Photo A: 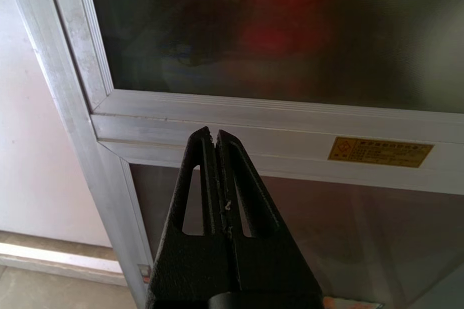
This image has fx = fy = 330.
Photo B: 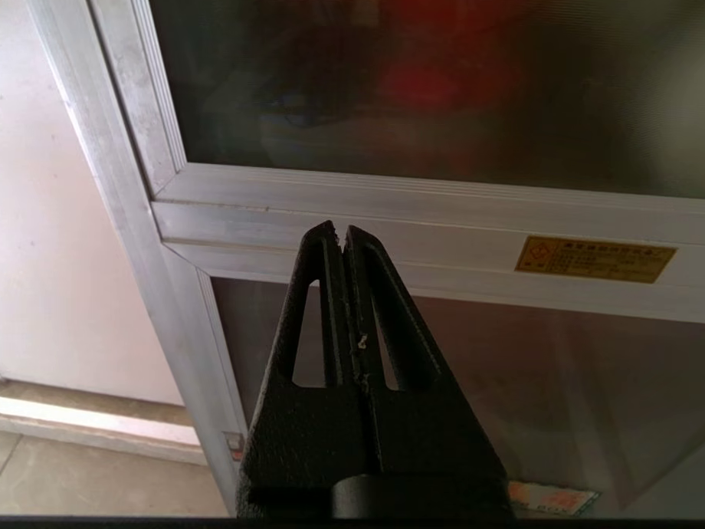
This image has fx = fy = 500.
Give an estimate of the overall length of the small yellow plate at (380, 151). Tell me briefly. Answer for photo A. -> Maybe 3.6 inches.
